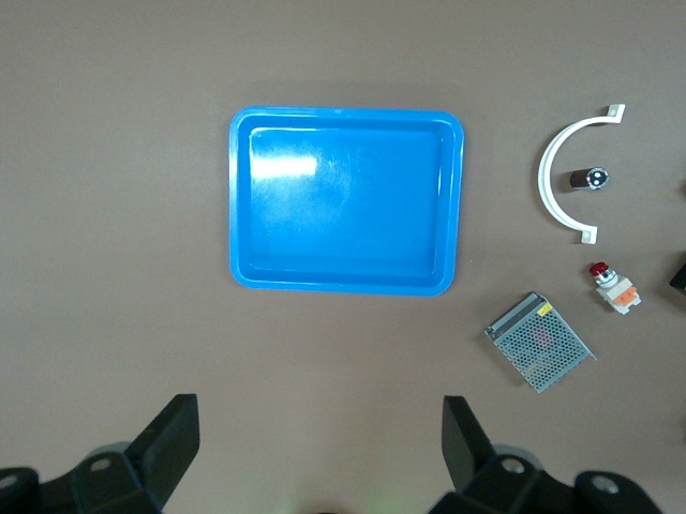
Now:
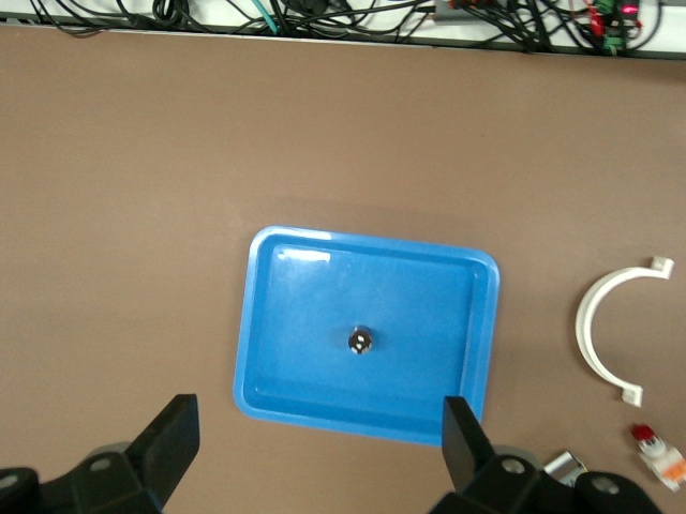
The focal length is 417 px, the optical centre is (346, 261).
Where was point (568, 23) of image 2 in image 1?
out of view
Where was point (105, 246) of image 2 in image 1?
[92, 147]
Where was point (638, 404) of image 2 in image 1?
[594, 243]
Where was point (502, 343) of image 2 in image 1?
[471, 200]
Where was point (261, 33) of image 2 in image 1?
out of view
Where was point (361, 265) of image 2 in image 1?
[335, 139]
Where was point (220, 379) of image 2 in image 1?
[217, 260]
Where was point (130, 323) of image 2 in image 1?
[127, 217]
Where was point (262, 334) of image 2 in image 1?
[250, 214]
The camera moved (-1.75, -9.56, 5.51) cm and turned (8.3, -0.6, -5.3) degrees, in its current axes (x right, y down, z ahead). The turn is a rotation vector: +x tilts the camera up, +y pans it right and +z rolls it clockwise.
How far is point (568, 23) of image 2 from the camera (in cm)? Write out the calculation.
In image 1: out of view, so can't triangulate
Estimated depth ≈ 55.5 cm
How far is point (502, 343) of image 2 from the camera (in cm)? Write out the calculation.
In image 1: (471, 200)
Lens distortion: small
With the camera's turn undone = (471, 200) rotated by (-8.3, 0.6, 5.3) degrees = (477, 273)
Shift in y = 273 - 343 = -70 px
Pixels from centre = 273 - 261 = 12 px
Depth = (focal length * move down - pixels from centre * move ahead) / shift = (417 * (-9.56) - 12 * 5.51) / (-70) = (-3986.52 - 66.12) / (-70) = -4052.64 / (-70) = 57.9 cm
